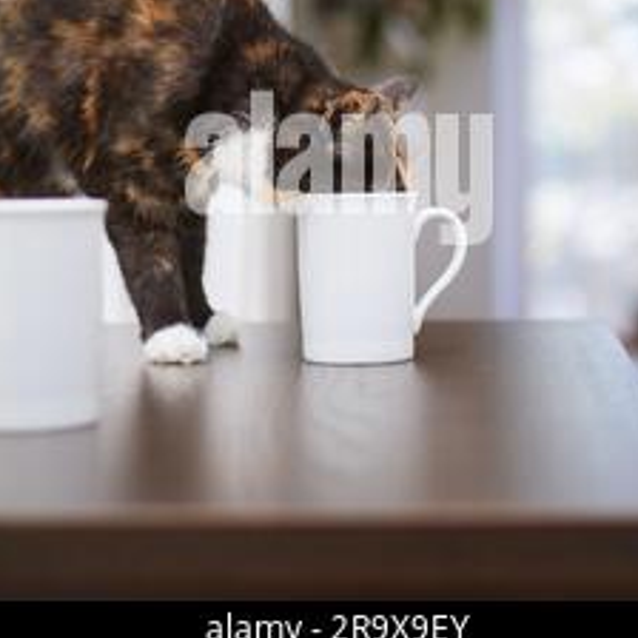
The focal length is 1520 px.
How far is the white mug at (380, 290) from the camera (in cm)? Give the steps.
Edge pixels: (295, 245), (469, 245)
Physical size ≈ 11.0 cm
Size in the image = 469 - 295 = 174 px
Distance = focal length · physical size / size in the image = 1520 · 11.0 / 174 = 96.1 cm
